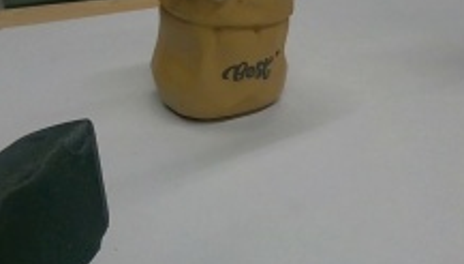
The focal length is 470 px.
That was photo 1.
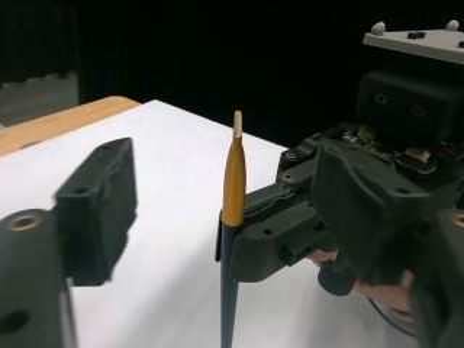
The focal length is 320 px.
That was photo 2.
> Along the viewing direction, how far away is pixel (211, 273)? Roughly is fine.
About 284 mm
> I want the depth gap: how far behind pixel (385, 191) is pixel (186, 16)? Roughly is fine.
About 1081 mm
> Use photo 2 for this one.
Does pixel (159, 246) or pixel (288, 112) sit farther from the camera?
Pixel (288, 112)
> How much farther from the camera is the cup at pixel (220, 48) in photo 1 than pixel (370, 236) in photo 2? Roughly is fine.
186 mm
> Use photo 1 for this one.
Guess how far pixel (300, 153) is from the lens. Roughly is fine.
About 264 mm
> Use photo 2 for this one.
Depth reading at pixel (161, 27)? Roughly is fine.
About 1234 mm
